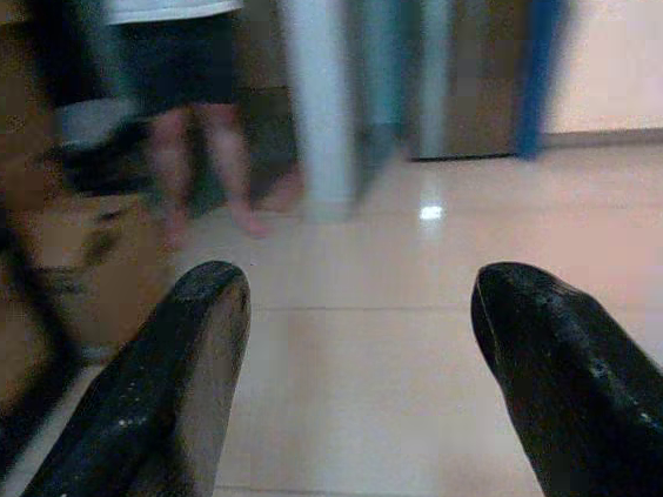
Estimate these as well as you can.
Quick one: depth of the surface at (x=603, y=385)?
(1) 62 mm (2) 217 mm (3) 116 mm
(1) 62 mm

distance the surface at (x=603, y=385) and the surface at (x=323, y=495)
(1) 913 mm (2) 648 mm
(1) 913 mm

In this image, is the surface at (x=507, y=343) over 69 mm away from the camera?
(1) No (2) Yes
(2) Yes

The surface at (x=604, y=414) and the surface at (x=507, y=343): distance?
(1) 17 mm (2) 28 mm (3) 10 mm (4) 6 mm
(2) 28 mm

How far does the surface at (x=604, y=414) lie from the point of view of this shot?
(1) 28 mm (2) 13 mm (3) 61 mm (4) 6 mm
(3) 61 mm

